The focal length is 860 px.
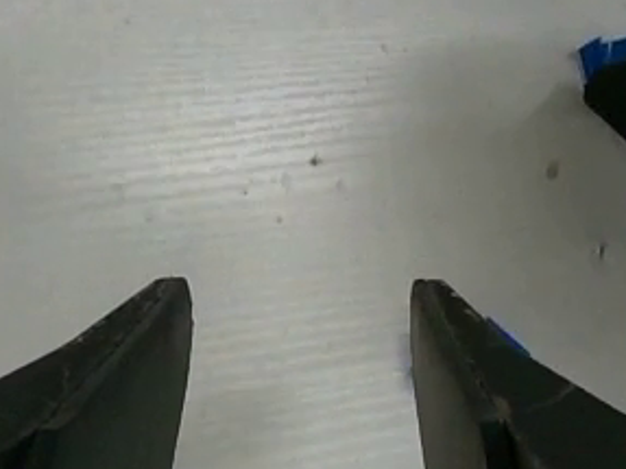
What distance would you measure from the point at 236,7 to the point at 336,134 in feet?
0.134

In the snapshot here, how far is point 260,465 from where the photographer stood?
0.202 metres

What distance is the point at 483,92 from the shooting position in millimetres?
234

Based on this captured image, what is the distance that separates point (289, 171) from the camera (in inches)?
8.40

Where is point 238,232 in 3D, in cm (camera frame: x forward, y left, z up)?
(20.7, 1.8, 0.1)

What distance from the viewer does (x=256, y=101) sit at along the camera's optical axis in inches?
8.39

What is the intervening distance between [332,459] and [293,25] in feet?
0.358

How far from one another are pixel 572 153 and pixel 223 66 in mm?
102

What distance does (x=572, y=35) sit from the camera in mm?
246

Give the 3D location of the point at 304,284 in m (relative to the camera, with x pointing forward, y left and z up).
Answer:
(0.211, 0.002, -0.012)

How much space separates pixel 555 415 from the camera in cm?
8.5

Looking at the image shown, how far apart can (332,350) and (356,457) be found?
26 mm

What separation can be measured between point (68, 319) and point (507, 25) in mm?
143

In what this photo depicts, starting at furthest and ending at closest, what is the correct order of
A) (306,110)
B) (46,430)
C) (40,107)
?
(306,110)
(40,107)
(46,430)

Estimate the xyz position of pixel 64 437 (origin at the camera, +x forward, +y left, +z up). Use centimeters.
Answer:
(8.3, 2.4, -1.9)

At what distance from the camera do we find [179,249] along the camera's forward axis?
202mm

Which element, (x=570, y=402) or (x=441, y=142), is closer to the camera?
(x=570, y=402)

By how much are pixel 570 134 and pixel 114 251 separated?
0.131 metres

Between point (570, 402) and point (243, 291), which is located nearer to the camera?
point (570, 402)

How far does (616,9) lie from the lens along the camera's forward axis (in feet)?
0.828

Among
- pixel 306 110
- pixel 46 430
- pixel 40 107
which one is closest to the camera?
pixel 46 430

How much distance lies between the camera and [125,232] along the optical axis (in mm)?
199

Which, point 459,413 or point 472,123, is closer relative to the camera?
point 459,413
